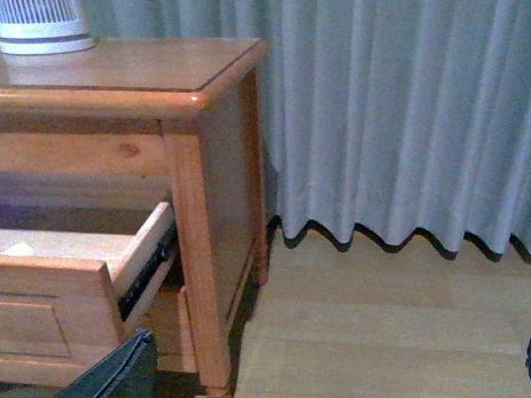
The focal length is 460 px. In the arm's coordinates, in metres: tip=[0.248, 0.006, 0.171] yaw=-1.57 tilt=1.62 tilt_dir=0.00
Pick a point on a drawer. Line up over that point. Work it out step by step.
Drawer: at (45, 286)
Spot straight below the gripper: below the picture
Offset right in the picture ≈ -0.226 m
Offset up in the picture ≈ 0.240 m
Picture right, in the arm's axes = (cos(yaw), sin(yaw)) = (cos(-1.57), sin(-1.57)) = (0.001, -1.000)
Picture up, in the arm's axes = (-sin(yaw), cos(yaw)) = (1.000, 0.001)
Move = offset right × picture right + offset up × picture up = -0.226 × (0.001, -1.000) + 0.240 × (1.000, 0.001) = (0.240, 0.226) m
Target = tip + move = (0.248, 0.006) + (0.240, 0.226) = (0.488, 0.232) m
Distance to move = √(0.240² + 0.226²) = 0.330 m
Lined up before moving (within 0.02 m)? 0.330 ≥ 0.02, so no
